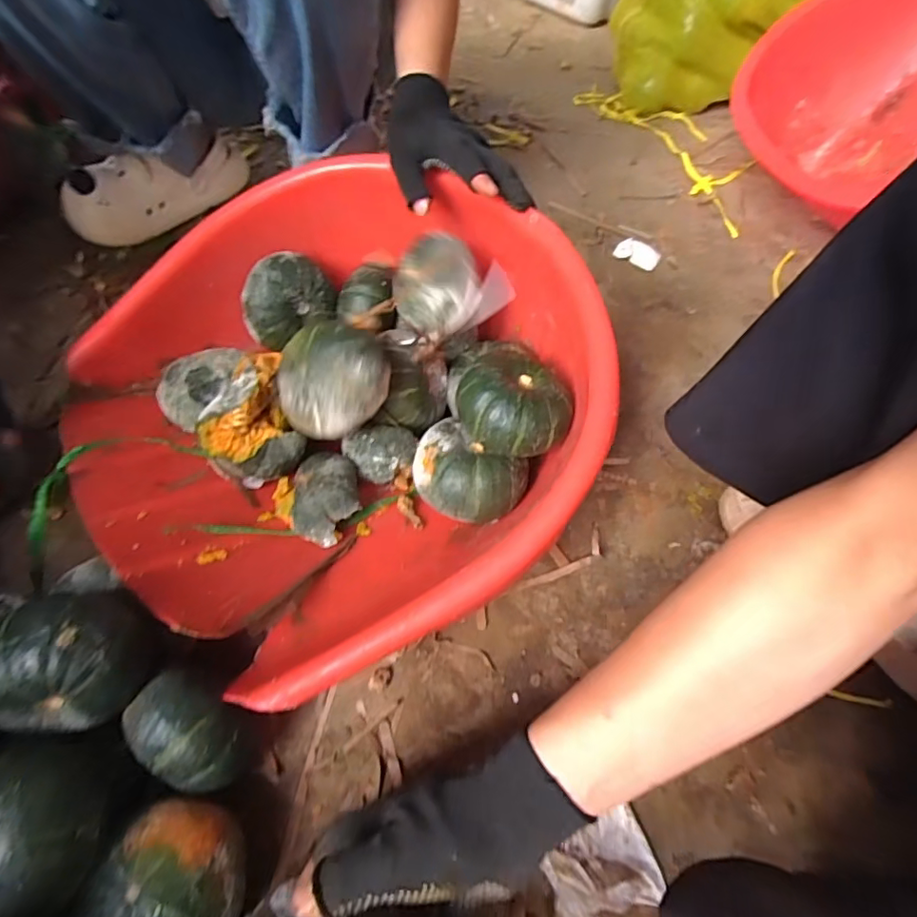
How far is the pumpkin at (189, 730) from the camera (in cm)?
37.0
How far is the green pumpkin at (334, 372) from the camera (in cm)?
47.2
